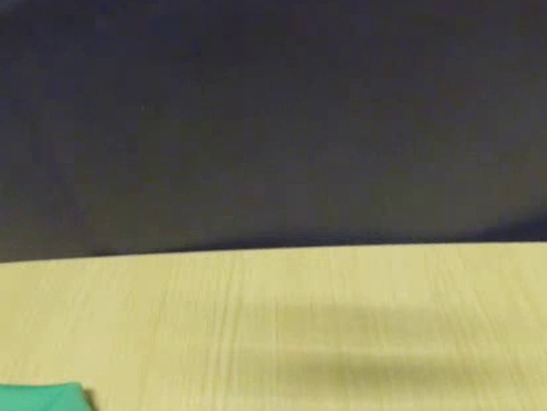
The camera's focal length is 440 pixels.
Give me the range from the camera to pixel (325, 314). 0.211 m
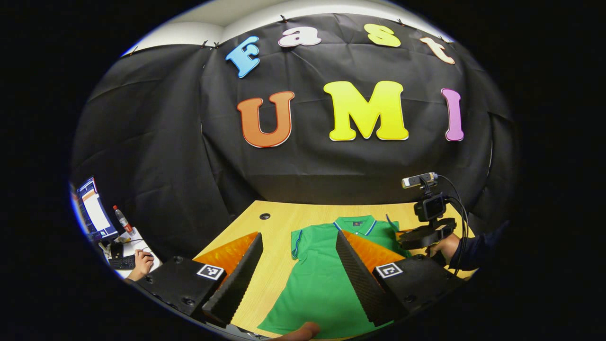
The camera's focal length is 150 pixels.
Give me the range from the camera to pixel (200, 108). 0.631 m
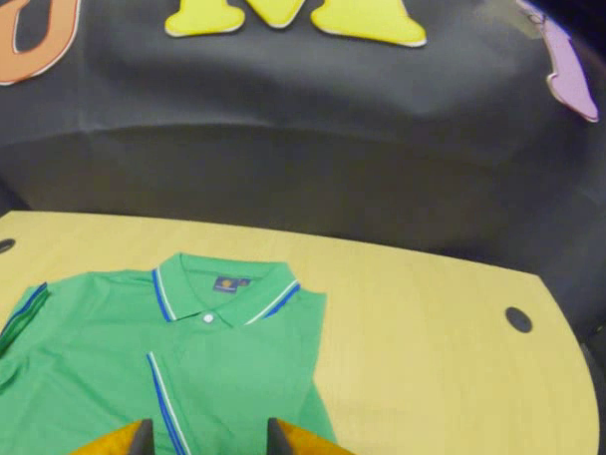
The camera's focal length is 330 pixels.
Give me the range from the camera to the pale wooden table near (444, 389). 0.263 m
